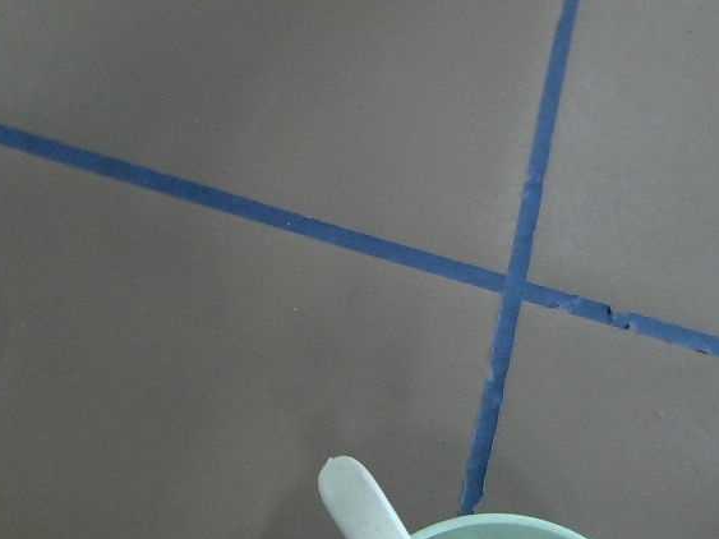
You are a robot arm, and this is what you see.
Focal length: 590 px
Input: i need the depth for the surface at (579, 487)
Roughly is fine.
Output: Approx. 26 cm.
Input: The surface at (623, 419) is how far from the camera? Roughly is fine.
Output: Approx. 27 cm.
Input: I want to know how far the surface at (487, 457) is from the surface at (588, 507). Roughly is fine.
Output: Approx. 5 cm.
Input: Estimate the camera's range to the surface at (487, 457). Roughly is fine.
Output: Approx. 26 cm.
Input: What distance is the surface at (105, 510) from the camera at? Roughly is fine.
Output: Approx. 24 cm.
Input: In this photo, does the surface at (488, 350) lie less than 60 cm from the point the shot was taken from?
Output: Yes.
